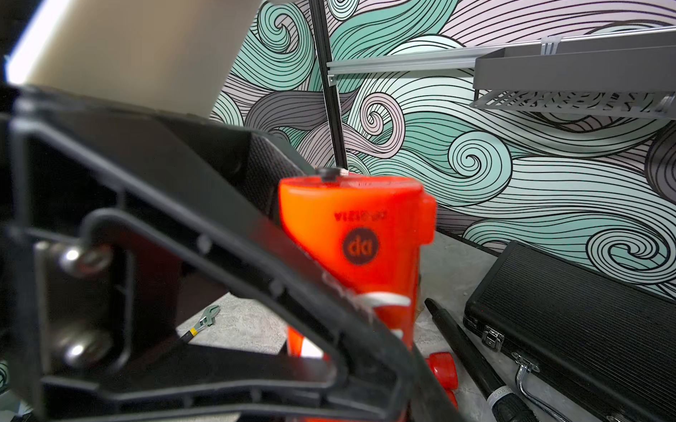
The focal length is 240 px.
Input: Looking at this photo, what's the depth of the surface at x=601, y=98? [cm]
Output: 25.2 cm.
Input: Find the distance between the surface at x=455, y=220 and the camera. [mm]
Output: 626 mm.
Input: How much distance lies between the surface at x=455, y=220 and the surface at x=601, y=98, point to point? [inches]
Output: 15.7 in.
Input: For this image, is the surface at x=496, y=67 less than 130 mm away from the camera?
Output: No.
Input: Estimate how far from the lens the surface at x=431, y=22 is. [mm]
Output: 489 mm.
